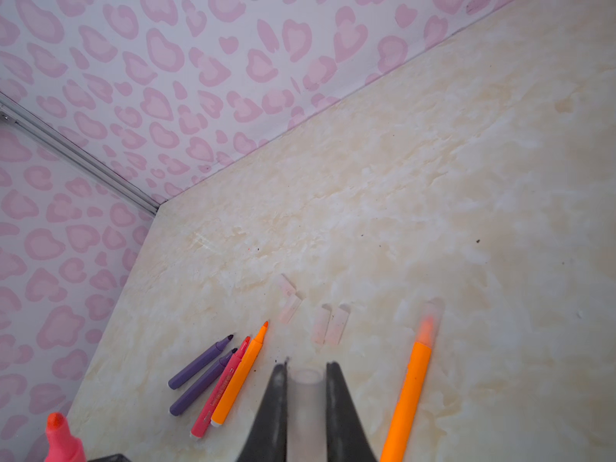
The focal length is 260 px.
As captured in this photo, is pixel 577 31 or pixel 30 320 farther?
pixel 30 320

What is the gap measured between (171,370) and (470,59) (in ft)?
2.09

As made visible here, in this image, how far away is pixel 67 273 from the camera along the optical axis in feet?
2.05

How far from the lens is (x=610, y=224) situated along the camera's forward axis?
0.21m

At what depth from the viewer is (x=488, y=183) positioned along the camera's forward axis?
285 mm

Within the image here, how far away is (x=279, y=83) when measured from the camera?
54.9cm

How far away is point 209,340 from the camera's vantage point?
0.39 m

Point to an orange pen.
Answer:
(412,384)

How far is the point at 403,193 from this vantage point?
336 millimetres

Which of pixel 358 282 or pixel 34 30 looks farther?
pixel 34 30

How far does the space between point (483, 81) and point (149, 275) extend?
0.72 metres

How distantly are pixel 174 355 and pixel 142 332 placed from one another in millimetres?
133

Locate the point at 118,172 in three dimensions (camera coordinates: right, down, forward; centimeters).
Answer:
(-55.5, -16.1, 74.9)

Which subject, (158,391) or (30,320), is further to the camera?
(30,320)

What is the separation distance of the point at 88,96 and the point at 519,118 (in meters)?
0.81

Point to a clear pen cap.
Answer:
[306,399]

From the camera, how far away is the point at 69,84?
56.3 centimetres

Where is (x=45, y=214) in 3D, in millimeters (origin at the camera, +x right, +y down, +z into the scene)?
(-636, -38, 617)

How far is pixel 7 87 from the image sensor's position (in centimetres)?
57.0
